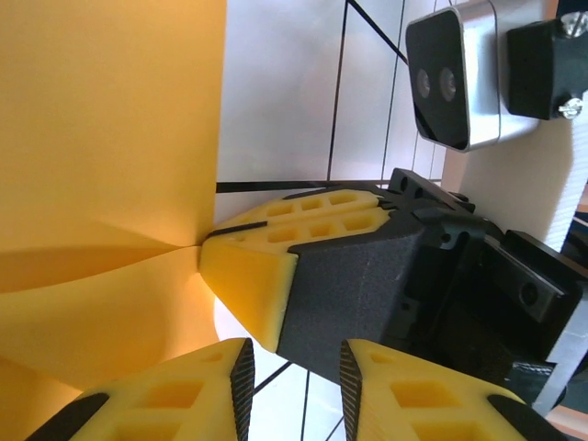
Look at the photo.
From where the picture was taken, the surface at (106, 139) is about 93 mm away.
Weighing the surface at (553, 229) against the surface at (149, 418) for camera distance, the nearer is the surface at (149, 418).
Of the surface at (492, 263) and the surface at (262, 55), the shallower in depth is the surface at (492, 263).
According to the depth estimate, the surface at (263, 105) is 146 mm from the camera.
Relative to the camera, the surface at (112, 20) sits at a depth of 89 mm.
